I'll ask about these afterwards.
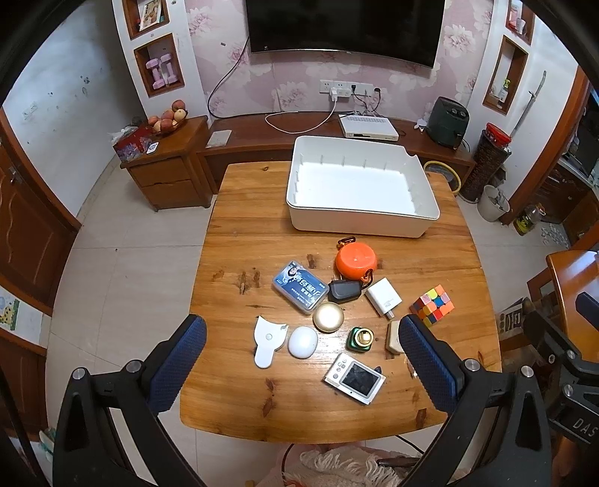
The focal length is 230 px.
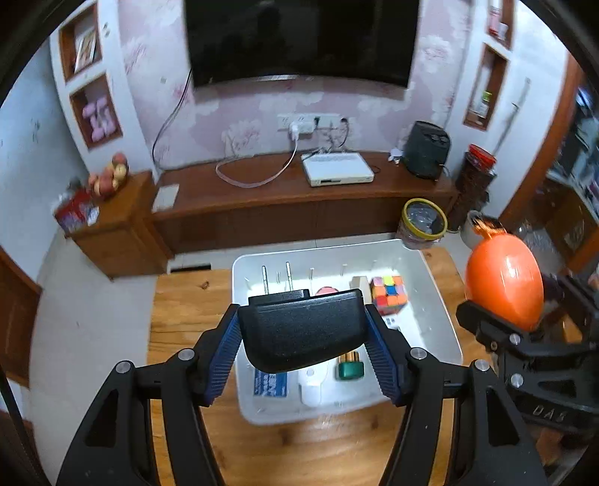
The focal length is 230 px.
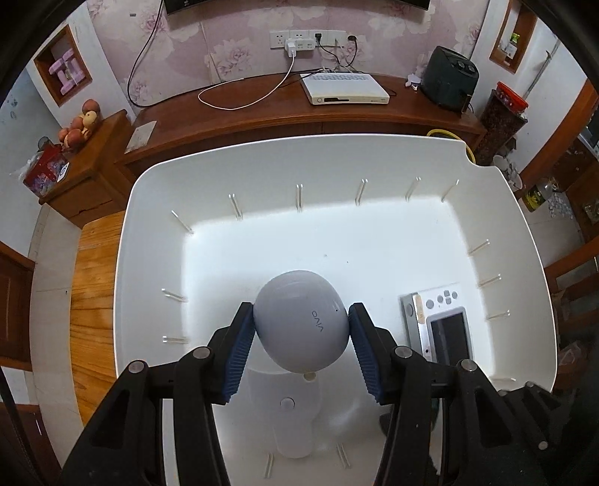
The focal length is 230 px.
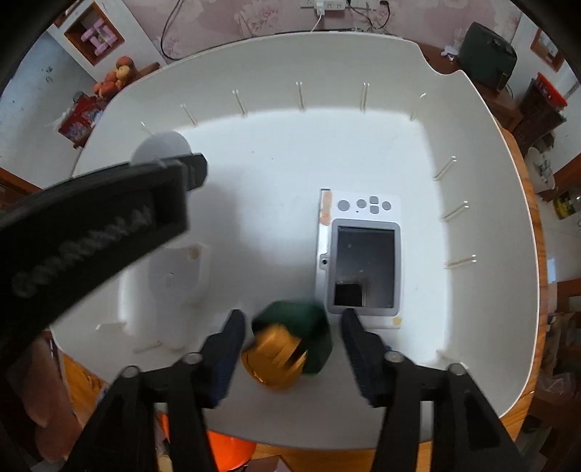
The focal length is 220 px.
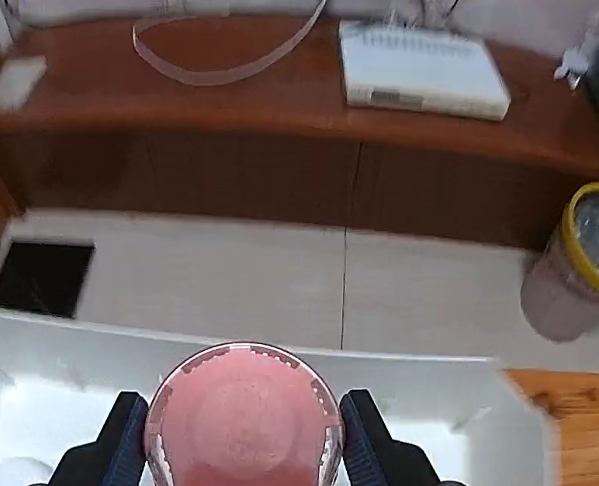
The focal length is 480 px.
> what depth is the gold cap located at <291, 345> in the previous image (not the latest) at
around 99 mm
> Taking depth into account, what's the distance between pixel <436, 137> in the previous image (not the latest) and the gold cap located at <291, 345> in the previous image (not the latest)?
around 193 mm
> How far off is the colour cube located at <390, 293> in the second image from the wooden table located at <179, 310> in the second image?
around 362 mm
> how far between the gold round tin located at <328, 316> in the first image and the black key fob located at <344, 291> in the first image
around 52 mm
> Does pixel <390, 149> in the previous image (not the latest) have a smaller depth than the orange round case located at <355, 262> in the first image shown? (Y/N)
Y
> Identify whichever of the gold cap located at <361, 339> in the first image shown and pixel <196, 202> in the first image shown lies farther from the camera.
pixel <196, 202> in the first image shown
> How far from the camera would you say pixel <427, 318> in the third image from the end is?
around 157 mm
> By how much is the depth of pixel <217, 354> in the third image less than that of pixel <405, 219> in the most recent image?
986 mm
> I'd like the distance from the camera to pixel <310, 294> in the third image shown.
around 108 mm
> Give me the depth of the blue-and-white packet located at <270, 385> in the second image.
around 266 mm
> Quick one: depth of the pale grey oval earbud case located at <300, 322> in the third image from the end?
around 103 mm
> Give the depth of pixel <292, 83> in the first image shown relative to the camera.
around 1126 mm
